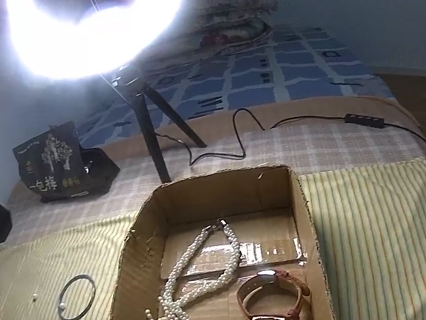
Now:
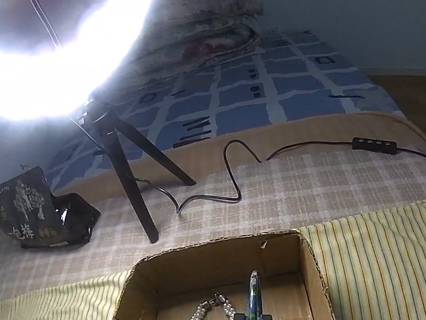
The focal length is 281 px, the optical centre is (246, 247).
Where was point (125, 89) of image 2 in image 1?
[144, 73]
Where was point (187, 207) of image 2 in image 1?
[199, 162]
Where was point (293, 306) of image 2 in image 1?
[282, 230]
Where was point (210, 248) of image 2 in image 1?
[215, 178]
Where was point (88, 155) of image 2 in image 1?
[109, 126]
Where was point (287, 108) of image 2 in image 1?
[291, 91]
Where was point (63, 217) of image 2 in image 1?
[87, 168]
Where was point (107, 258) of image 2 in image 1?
[124, 202]
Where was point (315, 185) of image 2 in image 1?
[309, 147]
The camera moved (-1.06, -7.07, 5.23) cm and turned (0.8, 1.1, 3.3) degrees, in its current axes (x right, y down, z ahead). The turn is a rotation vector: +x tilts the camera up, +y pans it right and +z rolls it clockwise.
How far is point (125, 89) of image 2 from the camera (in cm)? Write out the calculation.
In image 1: (144, 73)
Lens distortion: too large to triangulate
Depth by eye ≈ 89.9 cm
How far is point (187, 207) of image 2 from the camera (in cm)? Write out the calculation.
In image 1: (199, 162)
Lens distortion: too large to triangulate
Depth by eye ≈ 38.7 cm
